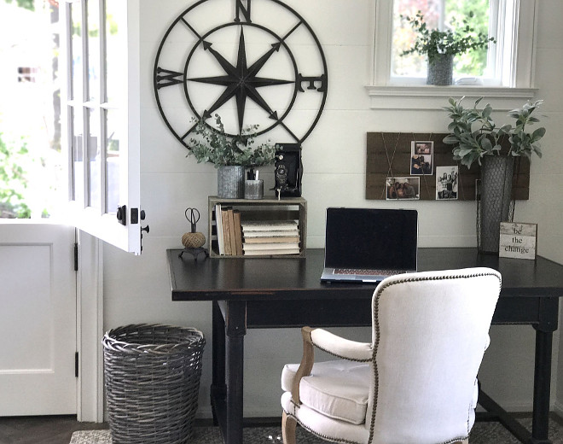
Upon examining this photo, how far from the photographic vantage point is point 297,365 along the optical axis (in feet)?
8.57

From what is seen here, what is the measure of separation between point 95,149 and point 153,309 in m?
0.77

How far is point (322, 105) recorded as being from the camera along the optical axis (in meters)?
3.30

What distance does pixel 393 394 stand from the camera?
2246 mm

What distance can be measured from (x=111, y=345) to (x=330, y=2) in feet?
5.54

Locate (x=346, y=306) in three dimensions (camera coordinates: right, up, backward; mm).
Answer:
(222, -286, -2615)

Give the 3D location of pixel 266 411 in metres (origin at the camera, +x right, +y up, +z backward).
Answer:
(-0.07, -0.86, -3.47)

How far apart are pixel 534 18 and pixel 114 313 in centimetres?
224

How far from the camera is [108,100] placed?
2875mm

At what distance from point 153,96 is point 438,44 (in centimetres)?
124

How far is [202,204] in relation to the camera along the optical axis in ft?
10.8

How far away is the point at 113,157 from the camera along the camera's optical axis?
113 inches

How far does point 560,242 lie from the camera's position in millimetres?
3508

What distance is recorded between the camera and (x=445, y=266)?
296 centimetres

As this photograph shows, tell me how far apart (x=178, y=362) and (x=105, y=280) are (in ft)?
1.87

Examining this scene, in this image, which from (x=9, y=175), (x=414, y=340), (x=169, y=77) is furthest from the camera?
(x=9, y=175)

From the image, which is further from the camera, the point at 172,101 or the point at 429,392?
the point at 172,101

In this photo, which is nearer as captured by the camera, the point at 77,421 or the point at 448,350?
the point at 448,350

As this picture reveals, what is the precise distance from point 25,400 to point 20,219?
80 cm

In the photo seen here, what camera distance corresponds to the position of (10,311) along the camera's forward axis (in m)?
3.35

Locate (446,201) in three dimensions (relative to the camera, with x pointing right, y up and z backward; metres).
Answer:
(0.74, 0.09, -3.43)

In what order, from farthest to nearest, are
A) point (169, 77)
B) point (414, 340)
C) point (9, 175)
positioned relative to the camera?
point (9, 175), point (169, 77), point (414, 340)

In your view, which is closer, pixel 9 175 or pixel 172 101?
pixel 172 101
